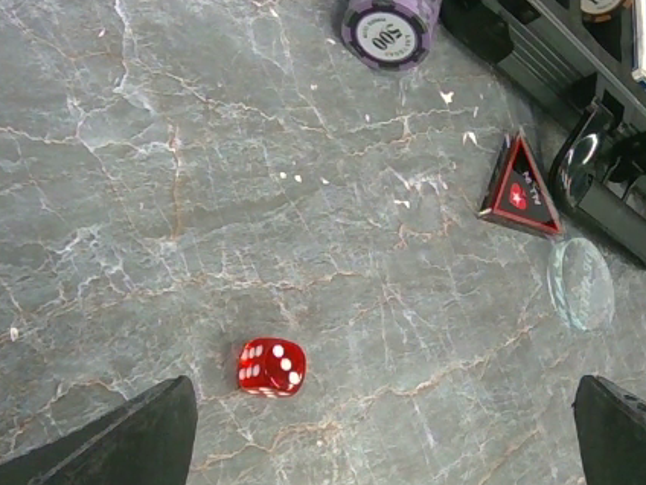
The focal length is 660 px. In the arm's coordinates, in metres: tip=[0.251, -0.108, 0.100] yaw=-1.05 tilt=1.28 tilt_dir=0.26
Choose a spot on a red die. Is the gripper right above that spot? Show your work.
Red die: at (271, 359)
Where the gripper would land: (198, 430)
Offset right in the image ≈ 0.017 m
Offset up in the image ≈ 0.024 m
Image right, in the arm's axes = (cos(yaw), sin(yaw)) = (cos(-1.05), sin(-1.05)) = (0.498, -0.867)
Image up, in the arm's axes = (-sin(yaw), cos(yaw)) = (0.867, 0.498)
Move = offset right * image right + offset up * image up = 0.017 * (0.498, -0.867) + 0.024 * (0.867, 0.498) = (0.029, -0.003) m
Target = tip + move = (0.251, -0.108) + (0.029, -0.003) = (0.280, -0.111) m
Distance to move = sqrt(0.029^2 + (-0.003)^2) = 0.029 m
Lined up (within 0.02 m)? 0.029 >= 0.02, so no
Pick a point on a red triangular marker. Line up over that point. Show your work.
Red triangular marker: at (518, 206)
Where the gripper would land: (198, 430)
Offset right in the image ≈ 0.170 m
Offset up in the image ≈ 0.132 m
Image right, in the arm's axes = (cos(yaw), sin(yaw)) = (cos(-1.05), sin(-1.05)) = (0.498, -0.867)
Image up, in the arm's axes = (-sin(yaw), cos(yaw)) = (0.867, 0.498)
Move = offset right * image right + offset up * image up = 0.170 * (0.498, -0.867) + 0.132 * (0.867, 0.498) = (0.199, -0.082) m
Target = tip + move = (0.251, -0.108) + (0.199, -0.082) = (0.450, -0.190) m
Distance to move = sqrt(0.199^2 + (-0.082)^2) = 0.215 m
Lined up before the move (within 0.02 m)? 0.215 >= 0.02, so no
